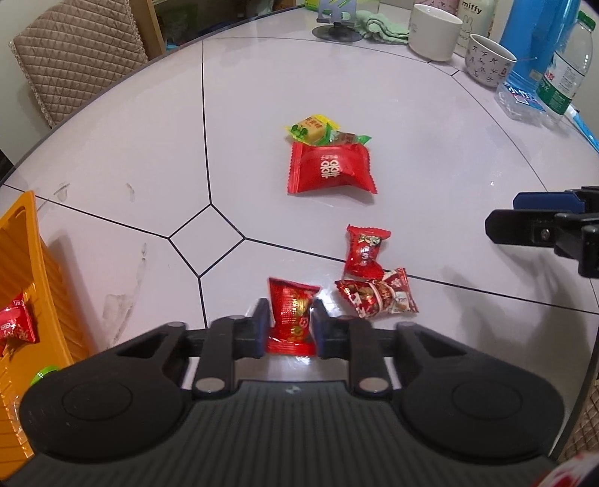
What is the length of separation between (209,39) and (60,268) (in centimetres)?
44.7

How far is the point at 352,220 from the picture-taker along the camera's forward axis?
21.2cm

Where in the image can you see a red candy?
(15,326)

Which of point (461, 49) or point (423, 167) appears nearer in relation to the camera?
point (423, 167)

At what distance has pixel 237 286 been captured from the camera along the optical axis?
0.190 m

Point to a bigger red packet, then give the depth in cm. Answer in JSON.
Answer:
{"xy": [330, 169], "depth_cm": 20.6}

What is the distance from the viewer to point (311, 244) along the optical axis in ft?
0.667

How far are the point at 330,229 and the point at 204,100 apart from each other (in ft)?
0.739

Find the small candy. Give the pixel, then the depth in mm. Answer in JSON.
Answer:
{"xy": [291, 313], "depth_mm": 154}

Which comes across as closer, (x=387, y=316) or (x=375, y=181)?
(x=387, y=316)

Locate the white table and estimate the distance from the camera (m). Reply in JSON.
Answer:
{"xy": [431, 180], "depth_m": 0.231}

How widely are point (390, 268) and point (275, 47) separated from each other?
37.2 cm

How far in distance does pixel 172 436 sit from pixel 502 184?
0.325 m

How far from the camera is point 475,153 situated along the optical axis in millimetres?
250

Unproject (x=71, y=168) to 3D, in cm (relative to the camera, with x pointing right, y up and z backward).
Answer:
(-27.4, 8.4, -25.8)

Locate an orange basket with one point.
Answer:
(26, 240)

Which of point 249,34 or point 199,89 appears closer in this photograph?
point 199,89

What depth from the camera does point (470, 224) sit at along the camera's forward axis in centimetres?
20.8

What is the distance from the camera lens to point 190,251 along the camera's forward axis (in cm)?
20.2

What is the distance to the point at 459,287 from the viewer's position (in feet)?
0.600

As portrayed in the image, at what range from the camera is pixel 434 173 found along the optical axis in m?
0.235

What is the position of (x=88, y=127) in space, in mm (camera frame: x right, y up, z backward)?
(-287, 154, -294)
